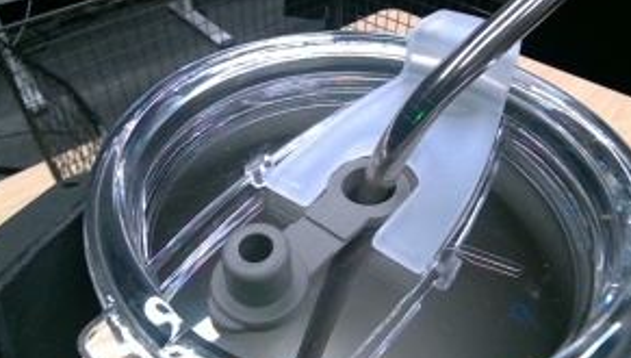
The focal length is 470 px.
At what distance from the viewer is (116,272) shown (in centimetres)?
6.9

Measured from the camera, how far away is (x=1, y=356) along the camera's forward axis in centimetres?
6.2

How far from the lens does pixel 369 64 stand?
0.456ft

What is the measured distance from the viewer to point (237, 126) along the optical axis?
0.124m

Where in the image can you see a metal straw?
(499, 33)

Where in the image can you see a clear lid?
(380, 228)

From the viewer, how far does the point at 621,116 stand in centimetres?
50.2

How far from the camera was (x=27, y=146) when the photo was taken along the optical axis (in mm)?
1438

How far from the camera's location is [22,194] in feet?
1.362

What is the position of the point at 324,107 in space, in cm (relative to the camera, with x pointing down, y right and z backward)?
(-2.1, 0.2, -13.9)

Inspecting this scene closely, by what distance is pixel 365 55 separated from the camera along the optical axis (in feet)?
0.453
